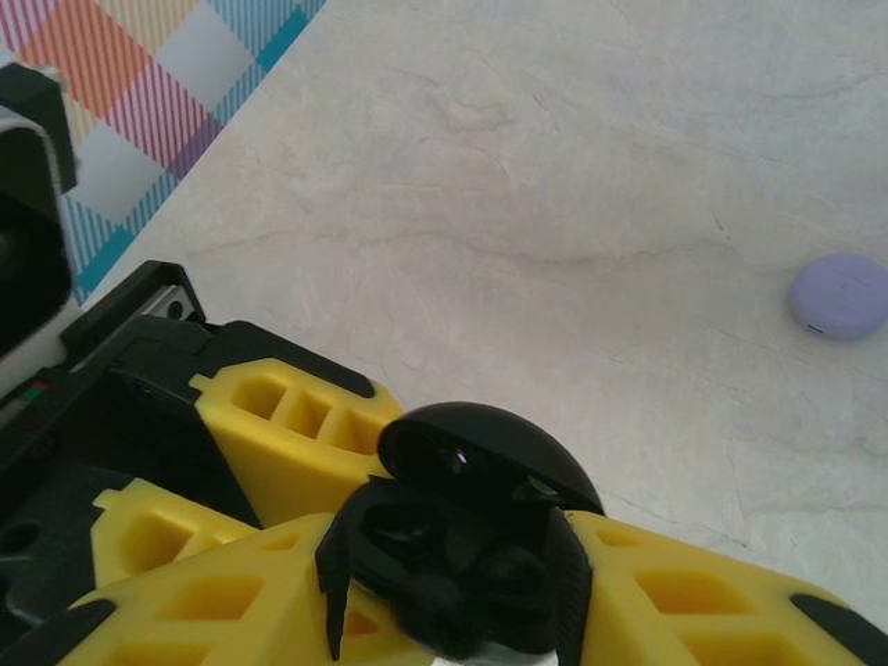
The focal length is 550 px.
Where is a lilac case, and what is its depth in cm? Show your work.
Position in the image: (840, 296)
Opposite edges: (837, 253), (837, 339)
Size in the image = 339 − 253 = 86 px
Physical size ≈ 5.1 cm
Distance from the camera = focal length × physical size ÷ size in the image = 550 × 5.1 ÷ 86 = 32.6 cm
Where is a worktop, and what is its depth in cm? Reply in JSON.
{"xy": [555, 207], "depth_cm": 41.5}
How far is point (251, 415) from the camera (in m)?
0.115
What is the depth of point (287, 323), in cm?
47.4
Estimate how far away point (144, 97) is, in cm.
59.8
